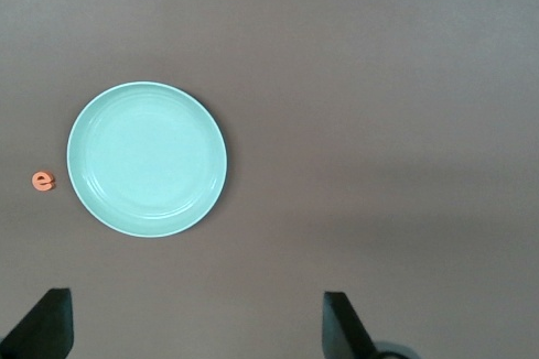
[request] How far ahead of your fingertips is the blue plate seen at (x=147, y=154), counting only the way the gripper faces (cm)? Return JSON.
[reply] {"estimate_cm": 38.4}
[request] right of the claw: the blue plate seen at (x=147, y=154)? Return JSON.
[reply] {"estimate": false}
